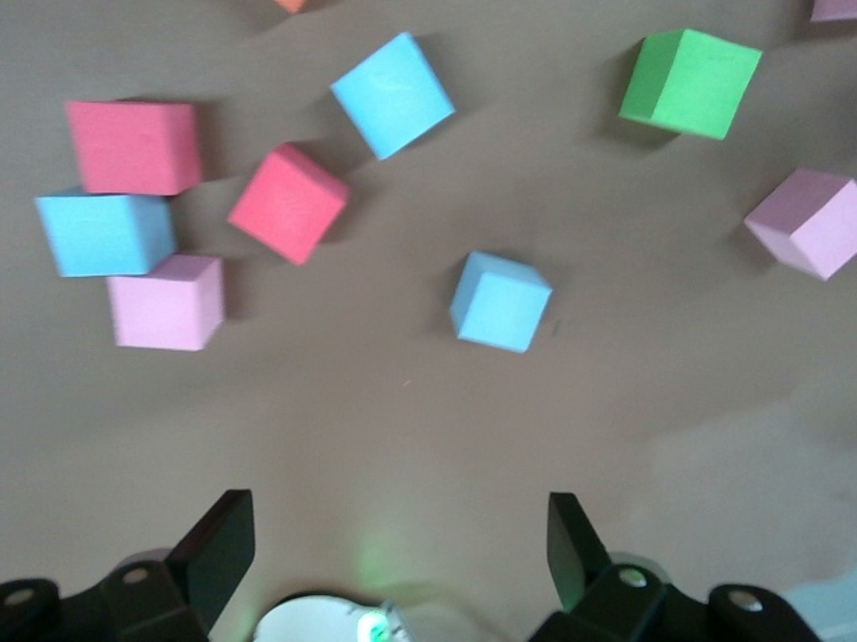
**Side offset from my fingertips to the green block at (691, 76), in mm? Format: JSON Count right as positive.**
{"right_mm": 192}

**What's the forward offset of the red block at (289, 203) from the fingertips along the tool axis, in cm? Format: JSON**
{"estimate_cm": 22.4}

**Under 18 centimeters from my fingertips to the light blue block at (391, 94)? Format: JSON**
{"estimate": false}

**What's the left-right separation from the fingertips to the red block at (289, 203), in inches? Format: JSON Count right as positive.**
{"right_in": -3.7}

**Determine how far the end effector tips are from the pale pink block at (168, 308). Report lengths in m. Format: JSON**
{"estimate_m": 0.317}

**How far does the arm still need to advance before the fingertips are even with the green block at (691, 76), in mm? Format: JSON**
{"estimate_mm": 218}

